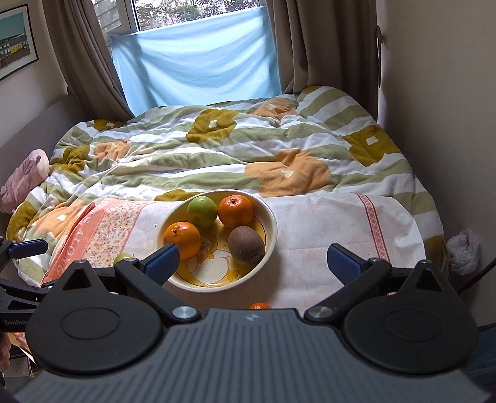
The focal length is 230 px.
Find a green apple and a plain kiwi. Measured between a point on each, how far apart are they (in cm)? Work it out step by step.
Green apple: at (202, 209), depth ≈ 37.2 cm
Plain kiwi: at (247, 246), depth ≈ 31.3 cm
Difference across the image ≈ 8.8 cm
Depth difference = 37.2 - 31.3 = 5.9 cm
Distance = √(difference across the image² + depth difference²) = √(8.8² + 5.9²) = 10.6 cm
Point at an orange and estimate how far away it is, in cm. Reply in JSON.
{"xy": [183, 234], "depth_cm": 33.0}
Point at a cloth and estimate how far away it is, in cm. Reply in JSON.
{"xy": [326, 44], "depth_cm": 98.9}
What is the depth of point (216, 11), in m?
1.141
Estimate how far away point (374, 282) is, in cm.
7.0
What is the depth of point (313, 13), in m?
0.881
